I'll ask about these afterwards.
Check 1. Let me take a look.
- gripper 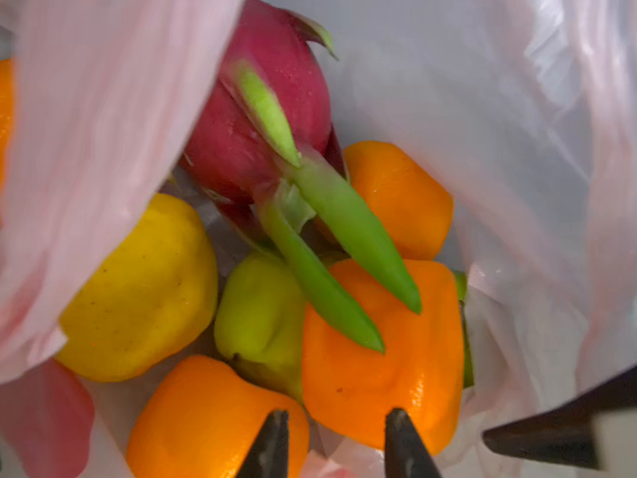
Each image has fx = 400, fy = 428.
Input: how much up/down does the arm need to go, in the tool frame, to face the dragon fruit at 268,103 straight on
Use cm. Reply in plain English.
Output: Move 5.1 cm up.
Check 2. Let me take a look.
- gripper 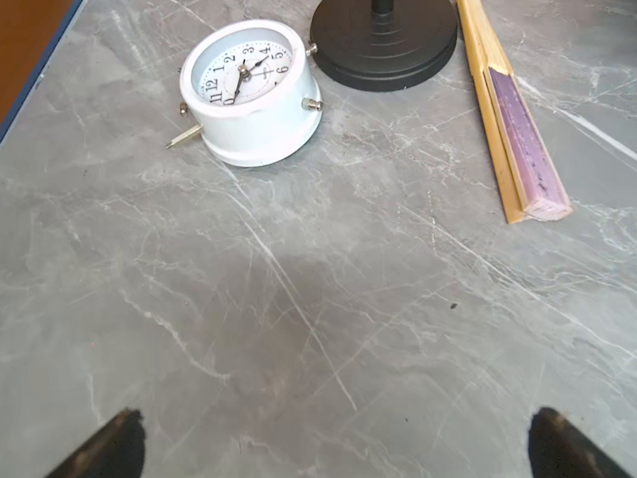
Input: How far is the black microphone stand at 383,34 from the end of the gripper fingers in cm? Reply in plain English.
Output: It measures 26.4 cm.
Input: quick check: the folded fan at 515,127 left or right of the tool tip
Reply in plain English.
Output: Right.
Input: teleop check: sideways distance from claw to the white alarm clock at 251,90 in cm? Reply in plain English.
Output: That's 5.0 cm to the left.
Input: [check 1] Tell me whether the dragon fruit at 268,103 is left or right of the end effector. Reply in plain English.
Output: I'd say left.
